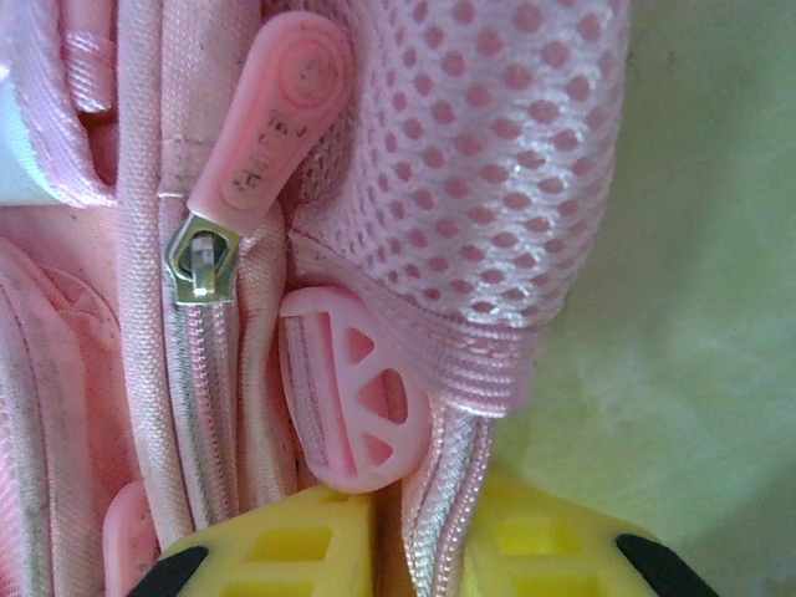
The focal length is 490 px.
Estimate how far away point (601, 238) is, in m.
0.082
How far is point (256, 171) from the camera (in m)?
0.066
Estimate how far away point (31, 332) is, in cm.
9.2
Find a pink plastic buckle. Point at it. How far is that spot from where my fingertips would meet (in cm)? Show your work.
Where the fingertips would meet: at (410, 489), depth ≈ 9.3 cm
Pink plastic buckle: at (361, 416), depth ≈ 7.0 cm
Forward = object depth - fingertip depth = 7.0 - 9.3 = -2.3 cm
Right of the fingertips ≈ -0.8 cm
Down from the fingertips ≈ -2.0 cm
Straight-line distance = √(forward² + right² + down²) = √((-2.3)² + (-0.8)² + (-2.0)²) = 3.2 cm
